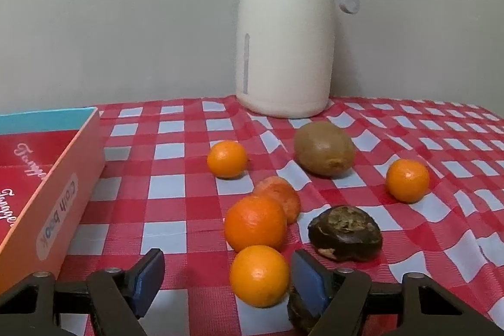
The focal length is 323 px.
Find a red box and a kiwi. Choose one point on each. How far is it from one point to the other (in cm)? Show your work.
Red box: pixel (64, 199), depth ≈ 18.4 cm
Kiwi: pixel (323, 148), depth ≈ 25.4 cm
Difference in the image plane ≈ 18.5 cm
Depth difference = 25.4 − 18.4 = 7.0 cm
Total distance = √(difference in the image plane² + depth difference²) = √(18.5² + 7.0²) = 19.8 cm
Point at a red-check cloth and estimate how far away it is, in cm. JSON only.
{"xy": [180, 220], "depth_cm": 22.2}
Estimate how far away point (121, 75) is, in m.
0.460
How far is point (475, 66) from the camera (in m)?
0.505
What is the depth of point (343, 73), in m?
0.498
